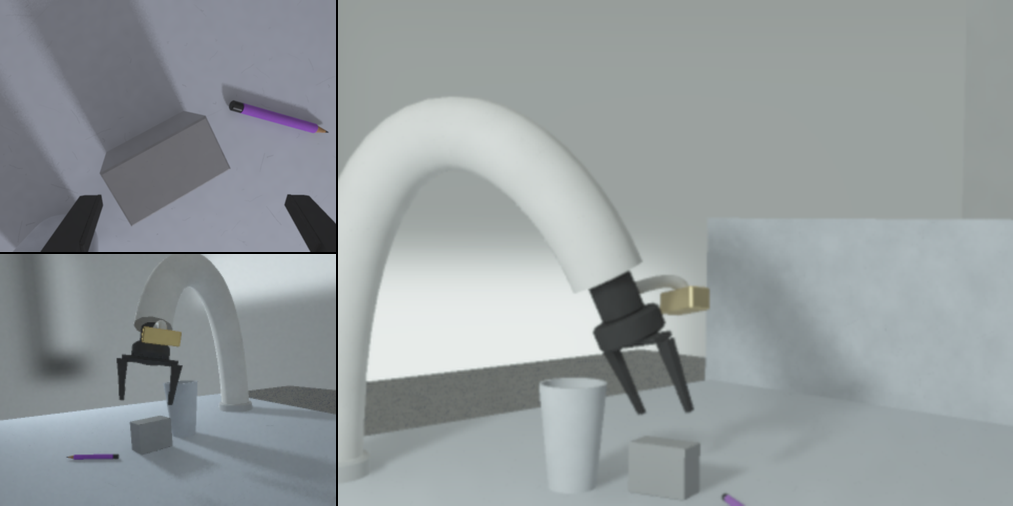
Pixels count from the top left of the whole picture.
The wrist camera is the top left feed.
From the spot at pixel [299, 140], how far is the pen @ [274, 117]? [metres] 0.037m
How much distance separates the camera from the block @ [163, 165]? [metres] 0.127m
Distance of the spot at pixel [211, 214] from the lens? [metres] 0.191m
From this vantage point, how far off is the spot at pixel [39, 150]? [metres] 0.163m
please estimate depth for the pen @ [274, 117]
[metres] 0.183m
Let me know whether the spot at pixel [238, 188] is farther from the camera than 0.15m. yes
